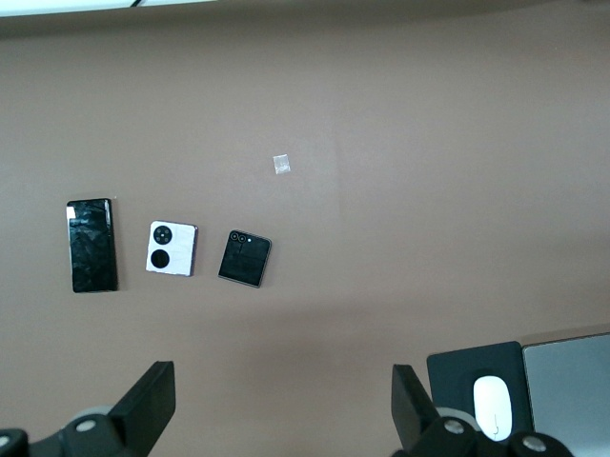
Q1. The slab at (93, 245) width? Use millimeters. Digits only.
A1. 75

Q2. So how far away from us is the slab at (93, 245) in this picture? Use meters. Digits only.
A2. 0.617

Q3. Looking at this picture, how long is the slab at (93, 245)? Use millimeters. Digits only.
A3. 155

